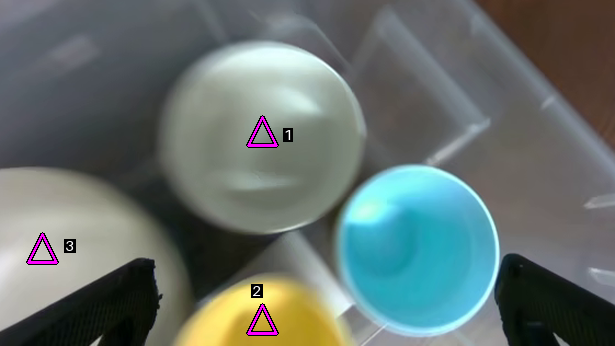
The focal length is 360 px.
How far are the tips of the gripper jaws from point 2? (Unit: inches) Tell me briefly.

Straight-line range from the fingertips to point 2: 2.6 inches.

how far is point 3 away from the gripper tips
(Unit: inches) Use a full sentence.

Measured from the fingertips, point 3 is 6.8 inches away.

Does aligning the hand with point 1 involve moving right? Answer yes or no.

No

